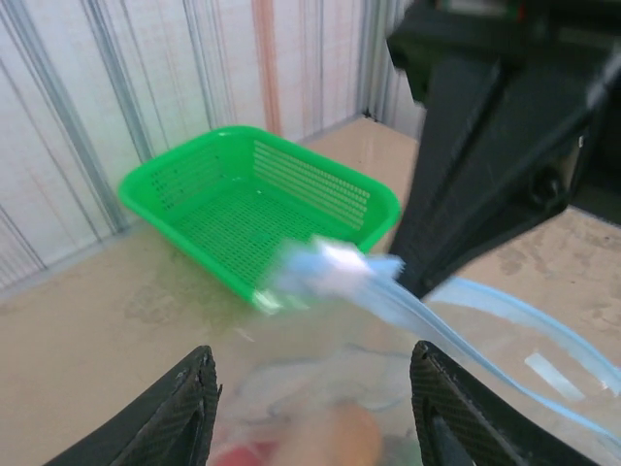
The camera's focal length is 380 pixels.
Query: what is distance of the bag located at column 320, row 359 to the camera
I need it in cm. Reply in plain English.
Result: The distance between the lens and the bag located at column 320, row 359 is 46 centimetres.
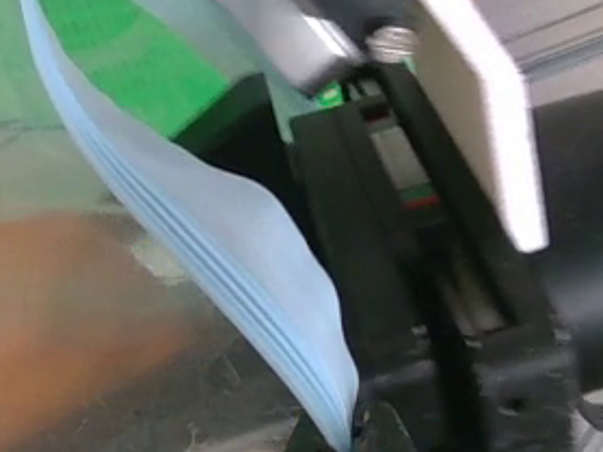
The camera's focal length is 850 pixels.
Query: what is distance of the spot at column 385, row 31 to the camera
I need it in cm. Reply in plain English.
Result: The distance between the lens and the spot at column 385, row 31 is 11 centimetres.
